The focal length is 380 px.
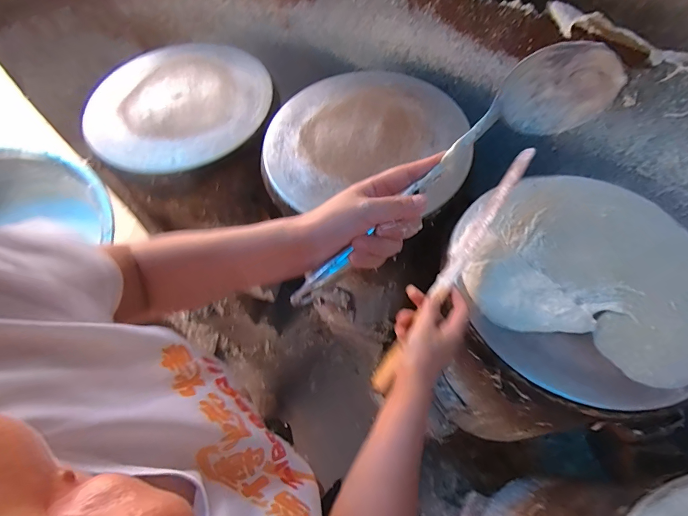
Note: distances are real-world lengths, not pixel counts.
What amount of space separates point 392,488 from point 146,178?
66.6 centimetres

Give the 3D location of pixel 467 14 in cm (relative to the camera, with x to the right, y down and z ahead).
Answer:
(23.0, -45.4, 70.5)

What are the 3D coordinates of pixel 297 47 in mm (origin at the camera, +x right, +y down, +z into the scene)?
(-123, -556, 998)

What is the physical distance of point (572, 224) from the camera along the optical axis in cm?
59.4

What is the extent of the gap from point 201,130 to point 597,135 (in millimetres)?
763

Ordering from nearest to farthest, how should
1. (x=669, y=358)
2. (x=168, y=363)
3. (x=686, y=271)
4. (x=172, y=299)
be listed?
(x=168, y=363), (x=172, y=299), (x=669, y=358), (x=686, y=271)

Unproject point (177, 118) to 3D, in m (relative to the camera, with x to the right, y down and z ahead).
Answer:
(-0.334, -0.280, 0.759)

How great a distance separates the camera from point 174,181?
0.727m

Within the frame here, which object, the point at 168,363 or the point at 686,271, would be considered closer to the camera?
the point at 168,363

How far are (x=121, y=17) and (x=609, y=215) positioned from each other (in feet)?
4.182

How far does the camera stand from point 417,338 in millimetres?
458

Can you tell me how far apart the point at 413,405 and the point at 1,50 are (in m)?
1.433

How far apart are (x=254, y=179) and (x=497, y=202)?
0.460m

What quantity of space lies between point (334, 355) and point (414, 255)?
80.1cm

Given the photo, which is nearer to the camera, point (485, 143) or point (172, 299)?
point (172, 299)

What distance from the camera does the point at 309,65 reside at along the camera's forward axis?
1028 millimetres

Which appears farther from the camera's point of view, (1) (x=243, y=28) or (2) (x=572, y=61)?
(1) (x=243, y=28)

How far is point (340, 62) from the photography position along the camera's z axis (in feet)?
3.199

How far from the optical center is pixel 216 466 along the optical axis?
28.5cm

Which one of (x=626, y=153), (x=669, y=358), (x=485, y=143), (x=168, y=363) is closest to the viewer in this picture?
(x=168, y=363)

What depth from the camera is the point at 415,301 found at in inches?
20.25

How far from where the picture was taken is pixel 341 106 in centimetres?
74.2

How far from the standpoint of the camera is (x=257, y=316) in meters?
1.276
